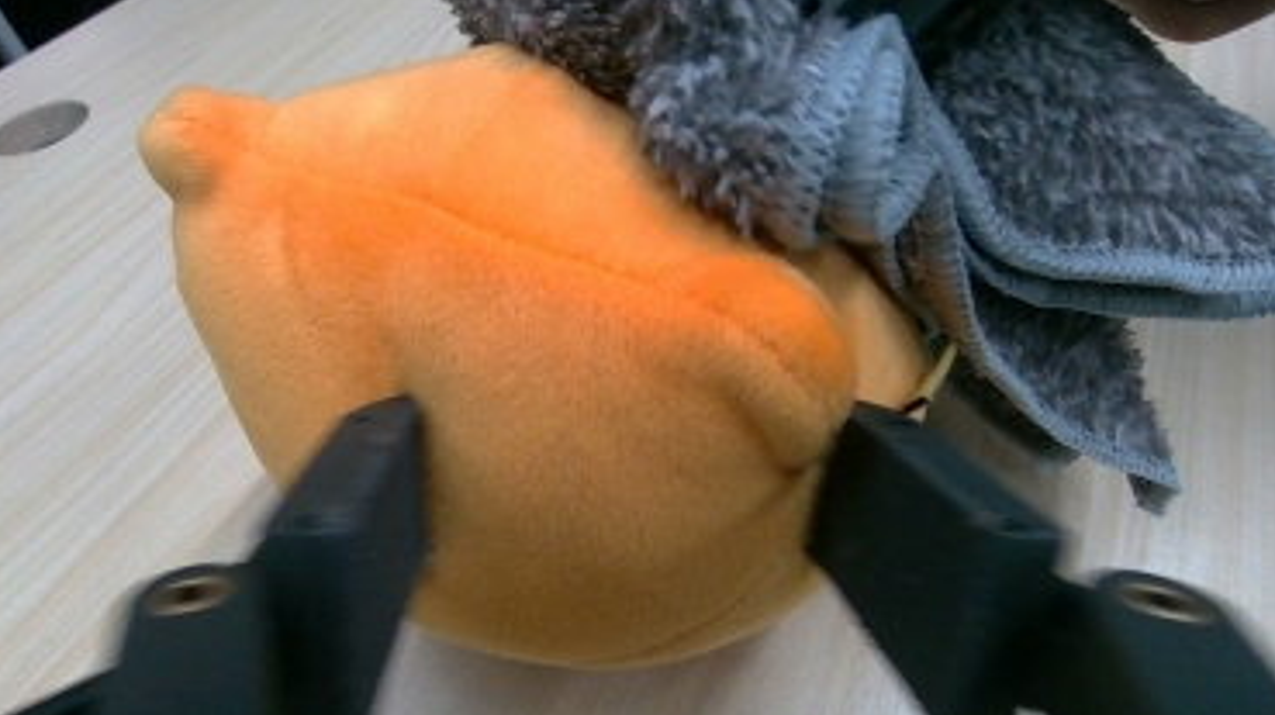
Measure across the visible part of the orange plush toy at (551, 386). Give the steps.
Physical size: about 10.2 cm
Edge pixels: (150, 127), (800, 547)
Apparent size = sqrt((800 - 150)^2 + (547 - 127)^2) = 774 px
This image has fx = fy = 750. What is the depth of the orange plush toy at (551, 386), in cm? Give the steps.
Depth = focal length * physical size / apparent size = 750 * 10.2 / 774 = 9.9 cm
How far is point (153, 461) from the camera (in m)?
0.22
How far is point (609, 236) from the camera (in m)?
0.10
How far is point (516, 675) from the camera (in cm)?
16.8
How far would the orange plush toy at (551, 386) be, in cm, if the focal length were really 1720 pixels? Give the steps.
Depth = focal length * physical size / apparent size = 1720 * 10.2 / 774 = 22.7 cm
